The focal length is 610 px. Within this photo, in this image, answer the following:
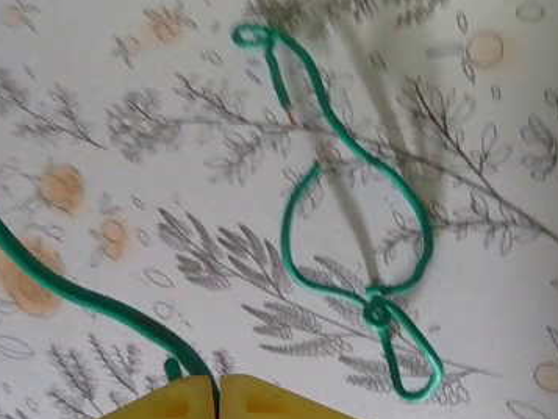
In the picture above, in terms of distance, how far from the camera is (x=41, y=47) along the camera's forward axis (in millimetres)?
208

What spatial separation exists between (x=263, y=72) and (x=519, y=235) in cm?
8.5

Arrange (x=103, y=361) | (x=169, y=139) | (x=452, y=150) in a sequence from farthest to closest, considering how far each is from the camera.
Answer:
1. (x=103, y=361)
2. (x=169, y=139)
3. (x=452, y=150)

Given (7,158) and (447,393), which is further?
(7,158)

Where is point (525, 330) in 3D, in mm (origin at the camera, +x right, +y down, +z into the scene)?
(66, 32, 175)

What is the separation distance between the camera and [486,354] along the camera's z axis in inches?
7.02

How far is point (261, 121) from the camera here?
0.188 m

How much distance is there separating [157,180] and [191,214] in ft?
0.055

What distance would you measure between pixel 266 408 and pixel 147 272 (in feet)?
0.440

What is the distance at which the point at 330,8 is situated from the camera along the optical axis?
0.578 feet

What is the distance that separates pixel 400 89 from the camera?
0.174 m

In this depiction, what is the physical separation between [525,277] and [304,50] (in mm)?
88

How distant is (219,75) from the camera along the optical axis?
0.189 meters

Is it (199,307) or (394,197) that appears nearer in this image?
(394,197)

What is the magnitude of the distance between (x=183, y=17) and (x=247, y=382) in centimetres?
13.6

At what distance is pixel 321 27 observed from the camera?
7.00 inches

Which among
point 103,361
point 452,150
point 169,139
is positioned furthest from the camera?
point 103,361

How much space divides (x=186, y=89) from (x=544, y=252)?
11.3 cm

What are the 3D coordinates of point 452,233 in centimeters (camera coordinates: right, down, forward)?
(4.8, 0.6, 17.6)

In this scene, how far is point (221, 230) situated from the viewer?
0.197m

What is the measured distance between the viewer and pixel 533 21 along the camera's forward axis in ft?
0.531

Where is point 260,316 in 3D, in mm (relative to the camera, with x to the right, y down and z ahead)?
(-6, 34, 198)
